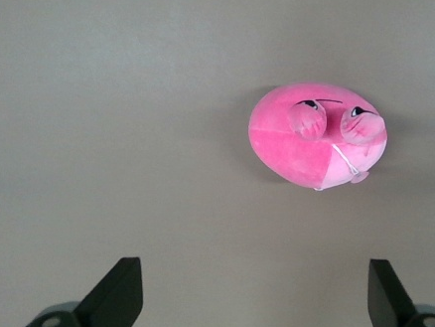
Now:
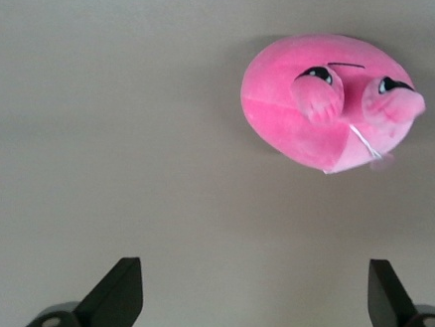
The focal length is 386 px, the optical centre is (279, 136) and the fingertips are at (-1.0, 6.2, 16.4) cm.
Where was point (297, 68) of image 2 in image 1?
[292, 102]
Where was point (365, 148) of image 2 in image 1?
[346, 165]
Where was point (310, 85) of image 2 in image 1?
[301, 110]
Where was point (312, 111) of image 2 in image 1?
[303, 127]
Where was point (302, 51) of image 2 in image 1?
[296, 91]
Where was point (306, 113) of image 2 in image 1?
[299, 130]
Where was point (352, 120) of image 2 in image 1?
[333, 140]
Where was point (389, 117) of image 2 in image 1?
[359, 132]
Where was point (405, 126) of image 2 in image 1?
[376, 148]
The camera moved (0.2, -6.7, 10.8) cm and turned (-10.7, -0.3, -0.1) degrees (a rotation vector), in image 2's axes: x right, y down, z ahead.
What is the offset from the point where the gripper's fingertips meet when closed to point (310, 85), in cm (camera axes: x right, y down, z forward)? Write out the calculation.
In image 1: (301, 110)
Lens distortion: small
With the camera's turn undone = (301, 110) rotated by (10.7, 0.3, 0.1) degrees = (304, 36)
Parallax in y = 36 - 85 = -49 px
Pixels from centre = 36 - 136 = -100 px
Depth = (focal length · move down - pixels from centre · move ahead) / parallax = (386 · (-6.7) - (-100) · 10.8) / (-49) = (-2586.2 - (-1080)) / (-49) = -1506.2 / (-49) = 30.7 cm
Right of the camera = (x - centre x) · depth / focal length = (310 - 279) · 30.7 / 386 = 2.5 cm
Down from the camera = (y - centre y) · depth / focal length = (85 - 136) · 30.7 / 386 = -4.1 cm
Offset = (right, down, depth) - fingertips = (2.5, -4.1, 30.7) - (-1.0, 6.2, 16.4) = (3.5, -10.3, 14.3) cm
Between the fingers? no
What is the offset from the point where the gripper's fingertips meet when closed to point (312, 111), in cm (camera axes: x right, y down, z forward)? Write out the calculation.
In image 1: (303, 127)
Lens distortion: small
With the camera's turn undone = (303, 127) rotated by (10.7, 0.3, 0.1) degrees = (306, 54)
Parallax in y = 54 - 111 = -57 px
Pixels from centre = 54 - 136 = -82 px
Depth = (focal length · move down - pixels from centre · move ahead) / parallax = (386 · (-6.7) - (-82) · 10.8) / (-57) = (-2586.2 - (-885.6)) / (-57) = -1700.6 / (-57) = 29.8 cm
Right of the camera = (x - centre x) · depth / focal length = (312 - 279) · 29.8 / 386 = 2.5 cm
Down from the camera = (y - centre y) · depth / focal length = (111 - 136) · 29.8 / 386 = -1.9 cm
Offset = (right, down, depth) - fingertips = (2.5, -1.9, 29.8) - (-1.0, 6.2, 16.4) = (3.5, -8.1, 13.4) cm
Between the fingers? no
